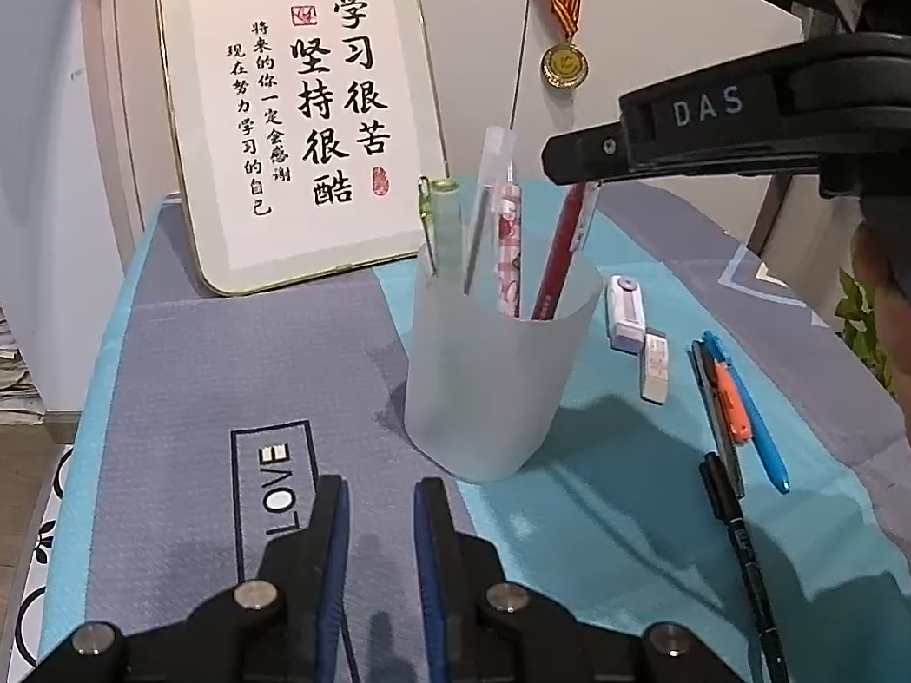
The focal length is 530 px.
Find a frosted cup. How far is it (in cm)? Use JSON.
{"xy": [486, 377], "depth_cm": 20.0}
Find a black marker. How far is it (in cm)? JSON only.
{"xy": [728, 511], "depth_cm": 21.7}
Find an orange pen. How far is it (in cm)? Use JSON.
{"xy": [732, 409], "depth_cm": 27.1}
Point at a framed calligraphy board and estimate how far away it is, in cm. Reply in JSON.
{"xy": [298, 64], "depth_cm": 31.5}
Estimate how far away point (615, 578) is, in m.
0.20
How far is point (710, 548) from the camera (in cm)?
21.0
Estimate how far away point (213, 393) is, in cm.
27.0
